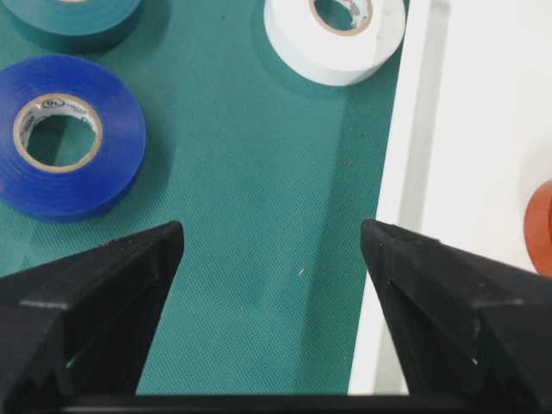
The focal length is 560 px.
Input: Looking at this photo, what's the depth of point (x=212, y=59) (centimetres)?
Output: roughly 29.3 centimetres
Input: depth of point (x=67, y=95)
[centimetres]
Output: roughly 25.1 centimetres
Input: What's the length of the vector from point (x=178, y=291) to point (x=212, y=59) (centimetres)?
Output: roughly 12.2 centimetres
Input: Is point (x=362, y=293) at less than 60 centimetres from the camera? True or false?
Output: true
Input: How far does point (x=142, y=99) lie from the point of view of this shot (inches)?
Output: roughly 11.0 inches
